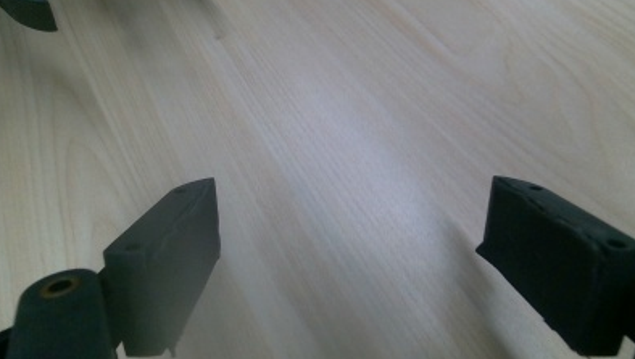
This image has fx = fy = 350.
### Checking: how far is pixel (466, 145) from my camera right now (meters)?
Around 0.13 m.

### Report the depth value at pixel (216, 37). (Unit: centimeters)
17 cm, roughly.

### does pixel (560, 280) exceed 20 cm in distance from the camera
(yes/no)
no

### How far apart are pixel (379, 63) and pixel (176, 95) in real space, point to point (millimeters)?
Around 92 mm.

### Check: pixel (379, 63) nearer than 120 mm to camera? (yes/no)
no

